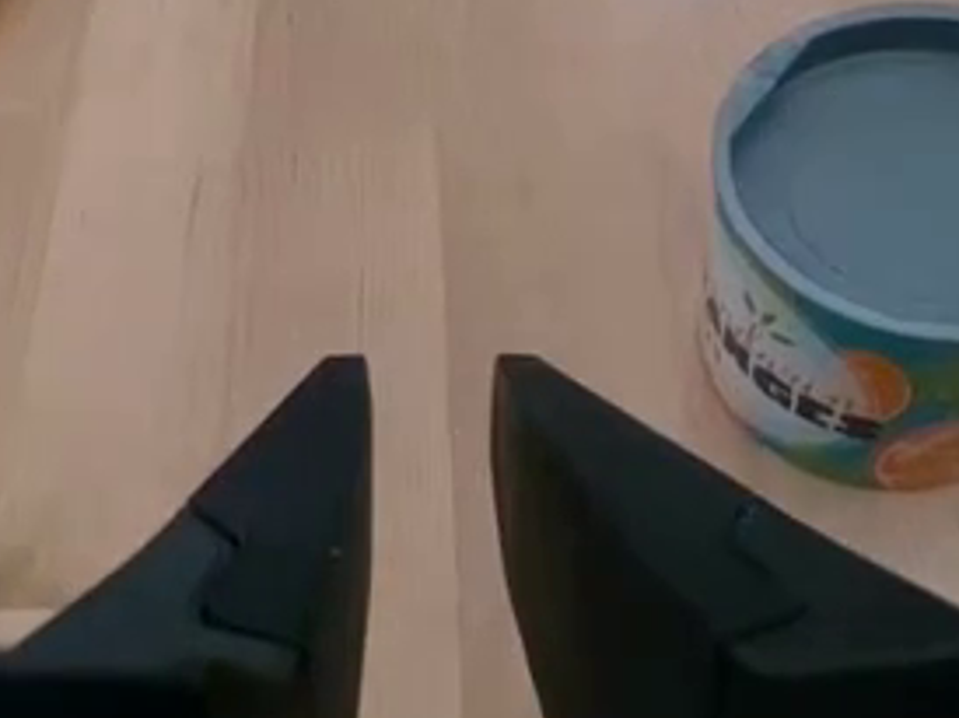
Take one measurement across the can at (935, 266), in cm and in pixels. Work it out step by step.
Physical size ≈ 8.1 cm
Opposite edges: (922, 483), (952, 8)
Apparent size = √((952 − 922)² + (483 − 8)²) = 476 px
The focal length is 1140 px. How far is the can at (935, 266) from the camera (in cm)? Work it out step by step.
Depth = focal length × physical size ÷ apparent size = 1140 × 8.1 ÷ 476 = 19.4 cm
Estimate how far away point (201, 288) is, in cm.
25.6
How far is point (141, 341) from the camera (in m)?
0.25
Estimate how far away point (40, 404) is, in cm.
24.8
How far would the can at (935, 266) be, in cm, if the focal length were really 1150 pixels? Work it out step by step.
Depth = focal length × physical size ÷ apparent size = 1150 × 8.1 ÷ 476 = 19.6 cm
